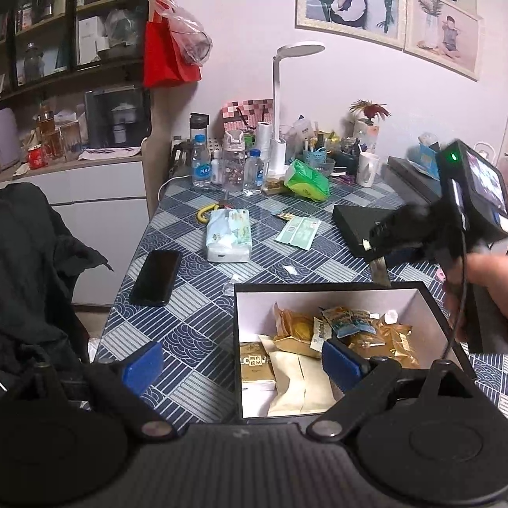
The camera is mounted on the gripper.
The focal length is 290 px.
Input: Am I right that the green pack at (x=303, y=180) is wider than 20 cm? (yes/no)
Output: no
Input: For the box at (x=412, y=300) and the green pack at (x=303, y=180), whose distance to the camera is larger?
Output: the green pack
Input: Depth-wise, which is further back, the mug at (x=369, y=161) or the black phone at (x=154, y=284)?
Output: the mug
